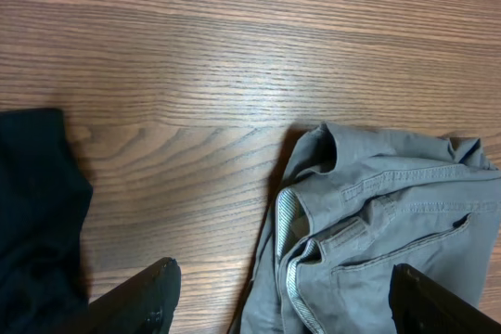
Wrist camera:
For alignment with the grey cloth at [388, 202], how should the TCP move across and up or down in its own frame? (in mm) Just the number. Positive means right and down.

[100, 89]

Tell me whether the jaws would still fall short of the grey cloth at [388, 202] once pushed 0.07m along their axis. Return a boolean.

True

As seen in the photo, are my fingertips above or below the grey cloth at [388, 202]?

Below

